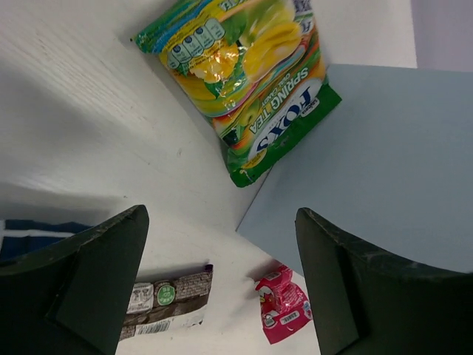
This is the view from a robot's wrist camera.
* **sideways move to the yellow-green pouch at pixel (247, 73):** right 0.6 inches
* **the yellow-green pouch at pixel (247, 73) approach-axis distance ahead of gripper:** 3.6 inches
